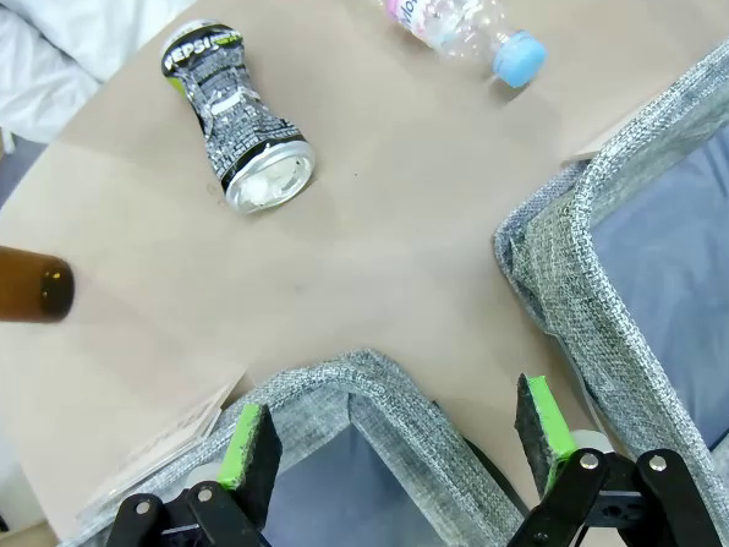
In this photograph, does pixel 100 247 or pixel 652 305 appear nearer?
pixel 652 305

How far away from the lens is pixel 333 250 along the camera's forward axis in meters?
0.26

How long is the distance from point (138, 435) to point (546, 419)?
275 mm

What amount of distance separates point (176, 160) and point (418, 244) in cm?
18.0

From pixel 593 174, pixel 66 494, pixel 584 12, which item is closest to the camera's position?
pixel 593 174

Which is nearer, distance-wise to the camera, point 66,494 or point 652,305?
point 652,305

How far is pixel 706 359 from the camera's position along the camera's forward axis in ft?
0.67

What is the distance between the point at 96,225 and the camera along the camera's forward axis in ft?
0.98

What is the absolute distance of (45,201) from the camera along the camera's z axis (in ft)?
1.03

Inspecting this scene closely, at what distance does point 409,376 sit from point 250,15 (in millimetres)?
287

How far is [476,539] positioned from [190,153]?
1.014 ft

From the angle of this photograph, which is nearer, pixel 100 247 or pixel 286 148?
pixel 286 148

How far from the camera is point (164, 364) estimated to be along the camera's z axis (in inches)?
10.76

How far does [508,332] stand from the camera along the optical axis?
9.36 inches

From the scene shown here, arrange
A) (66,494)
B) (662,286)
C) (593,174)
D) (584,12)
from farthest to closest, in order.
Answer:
(66,494) → (584,12) → (662,286) → (593,174)

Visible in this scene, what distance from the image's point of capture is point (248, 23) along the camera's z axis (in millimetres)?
295

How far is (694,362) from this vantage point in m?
0.21

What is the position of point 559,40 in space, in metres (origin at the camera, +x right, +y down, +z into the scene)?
(0.131, -0.158, 0.251)

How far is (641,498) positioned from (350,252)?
0.20 m

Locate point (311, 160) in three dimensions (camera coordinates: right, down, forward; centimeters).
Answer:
(-3.1, -6.5, 24.9)

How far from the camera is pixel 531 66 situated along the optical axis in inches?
8.69

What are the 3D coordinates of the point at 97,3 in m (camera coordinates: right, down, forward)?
(-0.264, -0.268, 0.321)

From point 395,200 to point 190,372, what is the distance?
6.71 inches
